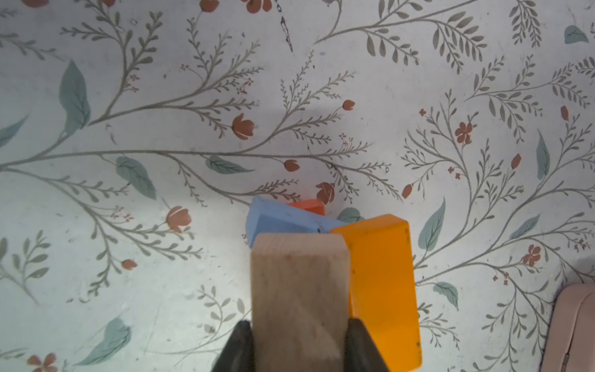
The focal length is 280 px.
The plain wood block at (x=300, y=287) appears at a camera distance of 85 mm.
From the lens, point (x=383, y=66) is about 156 mm away.
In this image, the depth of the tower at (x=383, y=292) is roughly 108 mm.
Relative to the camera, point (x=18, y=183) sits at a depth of 125 mm.
